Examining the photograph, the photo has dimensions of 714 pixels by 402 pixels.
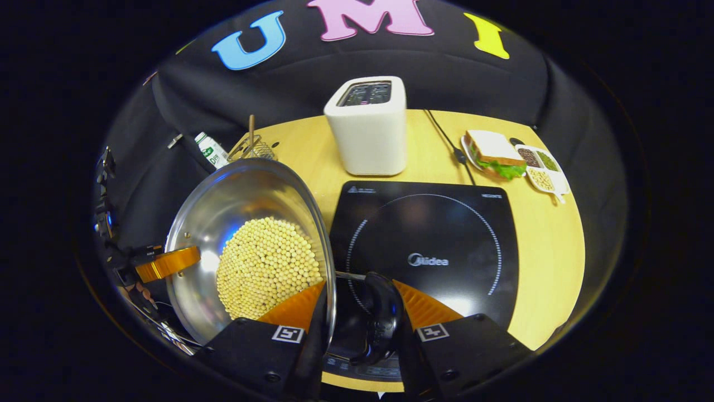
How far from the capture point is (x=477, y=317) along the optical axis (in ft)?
0.20

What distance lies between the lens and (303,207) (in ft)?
0.53

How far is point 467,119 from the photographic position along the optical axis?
1.389 ft

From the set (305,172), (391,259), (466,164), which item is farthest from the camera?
(305,172)

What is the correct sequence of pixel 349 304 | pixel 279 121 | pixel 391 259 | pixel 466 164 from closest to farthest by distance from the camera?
pixel 349 304 < pixel 391 259 < pixel 466 164 < pixel 279 121

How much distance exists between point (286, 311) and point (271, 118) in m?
0.84

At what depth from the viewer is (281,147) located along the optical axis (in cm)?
52.6

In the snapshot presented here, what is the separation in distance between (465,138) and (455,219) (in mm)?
278

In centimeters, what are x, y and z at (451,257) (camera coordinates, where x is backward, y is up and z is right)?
(-19.7, -7.5, 11.8)

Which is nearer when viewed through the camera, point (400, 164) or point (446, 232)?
point (446, 232)

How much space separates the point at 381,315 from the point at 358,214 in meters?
0.19

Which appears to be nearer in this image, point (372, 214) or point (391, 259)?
point (391, 259)

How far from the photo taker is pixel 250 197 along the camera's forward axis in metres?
0.20

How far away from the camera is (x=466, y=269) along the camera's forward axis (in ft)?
0.60

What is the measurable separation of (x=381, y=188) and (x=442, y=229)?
117 mm

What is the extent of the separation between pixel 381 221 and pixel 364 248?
50mm

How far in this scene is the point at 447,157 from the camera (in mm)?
355

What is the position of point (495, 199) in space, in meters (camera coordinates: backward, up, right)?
(-0.223, 0.010, 0.215)

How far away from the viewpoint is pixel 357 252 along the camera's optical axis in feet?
0.77

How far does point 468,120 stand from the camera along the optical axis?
421 millimetres

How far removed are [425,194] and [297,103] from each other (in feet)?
2.21

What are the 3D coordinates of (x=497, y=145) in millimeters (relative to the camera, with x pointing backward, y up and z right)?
(-277, 144, 297)
